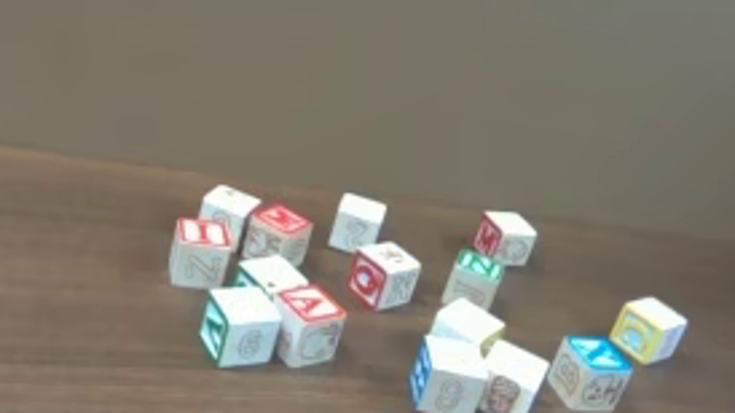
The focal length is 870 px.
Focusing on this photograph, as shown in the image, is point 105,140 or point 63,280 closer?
point 63,280

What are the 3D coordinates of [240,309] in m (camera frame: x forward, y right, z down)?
(0.449, -0.067, 0.053)

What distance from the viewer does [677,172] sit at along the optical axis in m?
0.77

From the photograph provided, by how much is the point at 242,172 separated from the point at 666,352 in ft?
1.05

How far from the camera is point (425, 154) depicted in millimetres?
699

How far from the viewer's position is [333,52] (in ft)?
2.09

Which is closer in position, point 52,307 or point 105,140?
point 52,307

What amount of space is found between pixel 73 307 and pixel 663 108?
0.51m

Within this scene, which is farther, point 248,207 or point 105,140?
point 105,140

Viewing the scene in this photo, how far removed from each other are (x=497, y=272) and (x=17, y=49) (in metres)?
0.35

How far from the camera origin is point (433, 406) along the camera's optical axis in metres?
0.46

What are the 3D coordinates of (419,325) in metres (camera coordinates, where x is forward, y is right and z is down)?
(0.542, 0.030, 0.072)

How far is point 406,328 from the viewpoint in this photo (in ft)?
1.76

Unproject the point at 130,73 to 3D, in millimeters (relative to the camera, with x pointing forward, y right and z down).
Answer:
(601, -169, -94)

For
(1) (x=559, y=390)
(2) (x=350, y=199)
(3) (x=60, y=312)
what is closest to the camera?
(3) (x=60, y=312)

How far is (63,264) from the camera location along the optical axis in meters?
0.49

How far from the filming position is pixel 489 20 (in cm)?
65.6

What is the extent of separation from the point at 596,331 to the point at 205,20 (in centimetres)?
34.1

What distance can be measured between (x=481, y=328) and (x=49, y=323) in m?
0.23

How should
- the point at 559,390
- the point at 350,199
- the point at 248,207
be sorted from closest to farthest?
1. the point at 559,390
2. the point at 248,207
3. the point at 350,199

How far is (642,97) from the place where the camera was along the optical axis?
28.63 inches

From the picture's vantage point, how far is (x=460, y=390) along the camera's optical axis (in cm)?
46.0

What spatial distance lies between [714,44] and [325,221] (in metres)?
0.35
